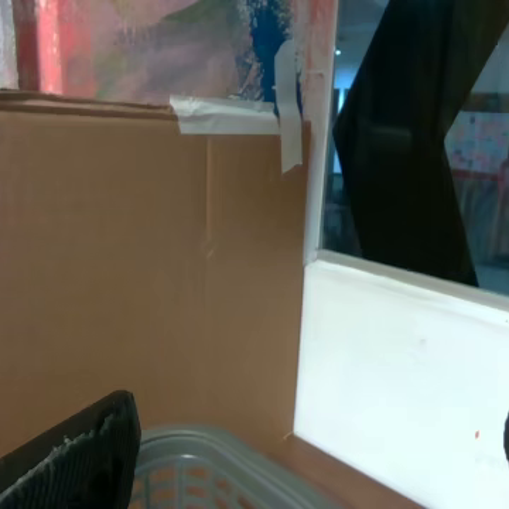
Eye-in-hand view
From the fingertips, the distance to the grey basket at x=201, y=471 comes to 443 millimetres.
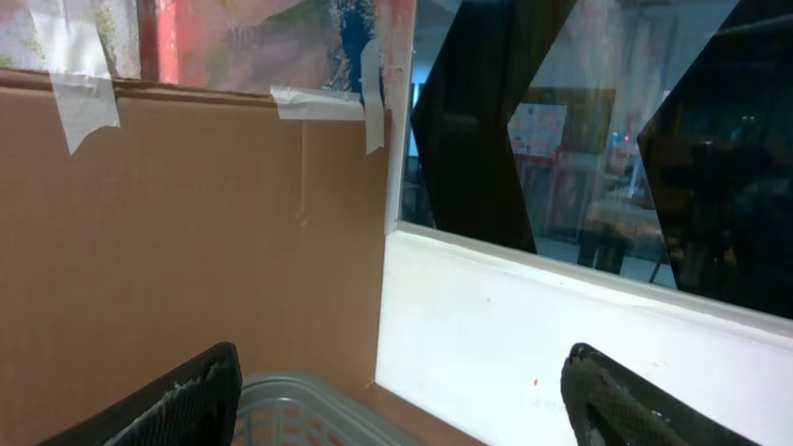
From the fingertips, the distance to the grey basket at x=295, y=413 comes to 446 millimetres.
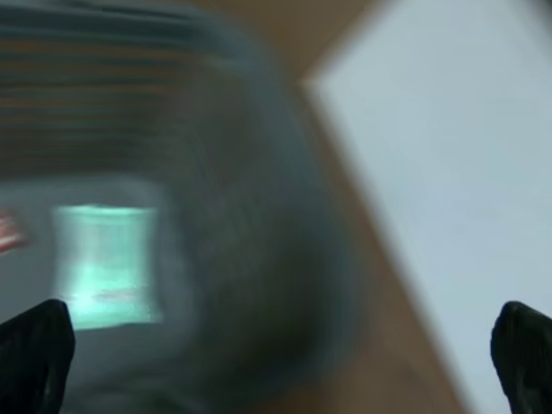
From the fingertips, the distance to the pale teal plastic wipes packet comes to 415 millimetres.
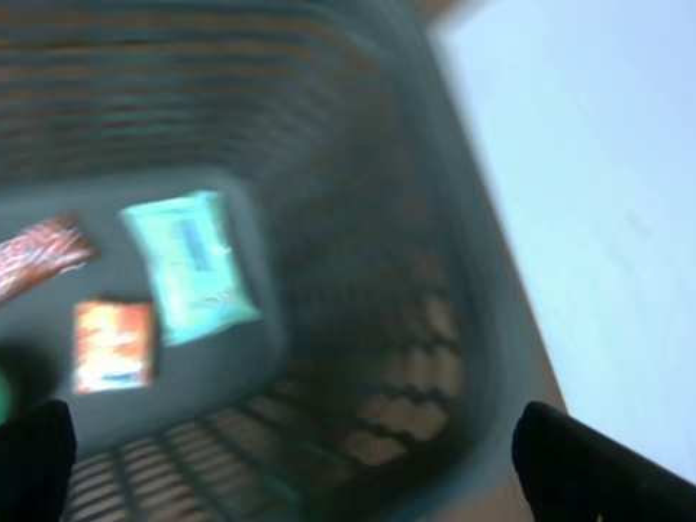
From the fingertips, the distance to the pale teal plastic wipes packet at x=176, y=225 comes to 363 millimetres.
